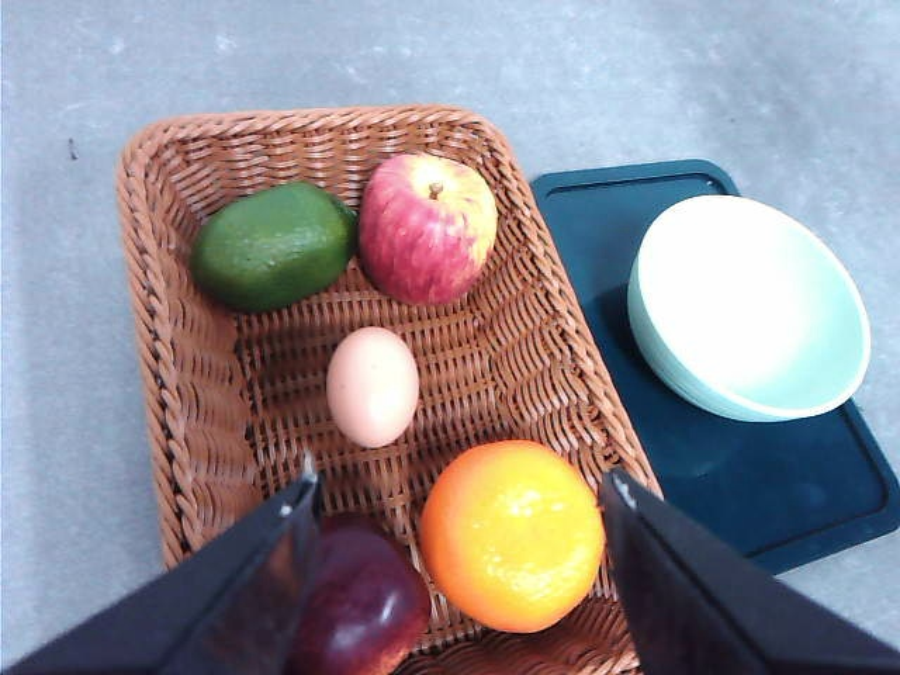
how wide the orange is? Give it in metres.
0.074
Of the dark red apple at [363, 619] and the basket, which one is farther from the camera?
basket
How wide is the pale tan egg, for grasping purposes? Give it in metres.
0.042
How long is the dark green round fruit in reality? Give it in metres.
0.082
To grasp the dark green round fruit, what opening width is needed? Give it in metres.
0.052
